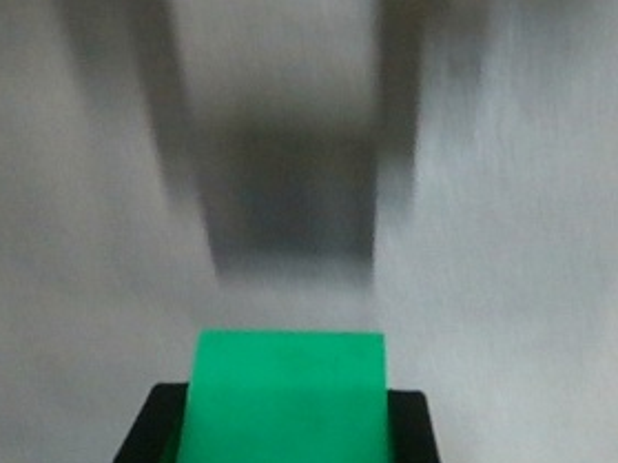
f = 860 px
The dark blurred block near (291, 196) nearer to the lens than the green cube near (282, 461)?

no

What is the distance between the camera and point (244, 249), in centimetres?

18.9

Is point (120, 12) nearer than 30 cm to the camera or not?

yes

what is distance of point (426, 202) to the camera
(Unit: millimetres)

172

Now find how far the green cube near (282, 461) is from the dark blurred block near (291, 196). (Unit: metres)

0.063

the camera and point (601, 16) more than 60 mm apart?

yes

